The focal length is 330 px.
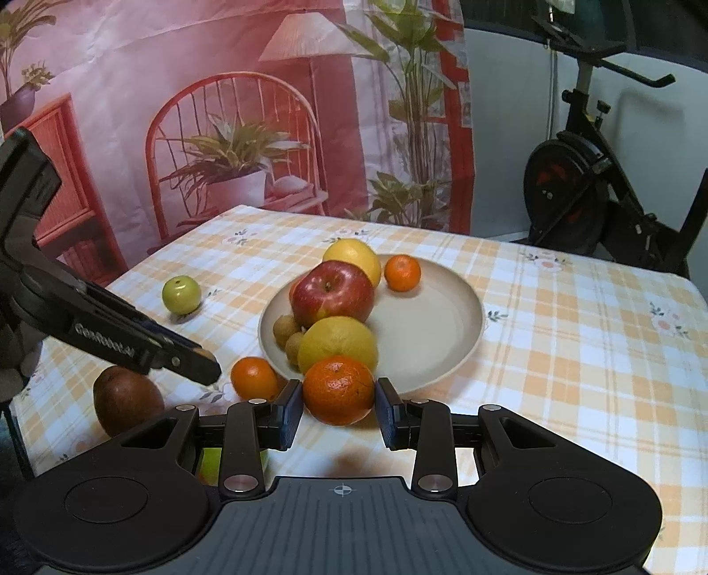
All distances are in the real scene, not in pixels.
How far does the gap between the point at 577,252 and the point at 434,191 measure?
2.231ft

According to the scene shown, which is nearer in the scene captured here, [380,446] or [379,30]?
[380,446]

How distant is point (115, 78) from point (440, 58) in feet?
2.709

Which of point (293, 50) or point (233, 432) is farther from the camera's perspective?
point (293, 50)

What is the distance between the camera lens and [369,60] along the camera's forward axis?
648 millimetres

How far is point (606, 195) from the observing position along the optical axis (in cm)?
81.8

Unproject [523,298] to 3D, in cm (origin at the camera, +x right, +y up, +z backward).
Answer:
(19.3, 1.2, -30.7)

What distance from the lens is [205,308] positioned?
0.373 m

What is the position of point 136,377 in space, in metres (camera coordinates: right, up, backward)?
(-0.156, -0.052, -0.217)

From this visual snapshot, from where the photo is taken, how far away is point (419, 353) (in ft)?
0.866

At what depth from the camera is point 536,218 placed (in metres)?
1.212

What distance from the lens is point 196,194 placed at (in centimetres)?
67.5

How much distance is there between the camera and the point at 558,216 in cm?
106.2

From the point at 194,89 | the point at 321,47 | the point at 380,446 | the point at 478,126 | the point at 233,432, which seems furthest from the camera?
the point at 478,126

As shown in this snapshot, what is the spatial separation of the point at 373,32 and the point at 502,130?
0.824 metres

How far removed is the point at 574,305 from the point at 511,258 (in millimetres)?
115

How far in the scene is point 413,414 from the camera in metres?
0.101
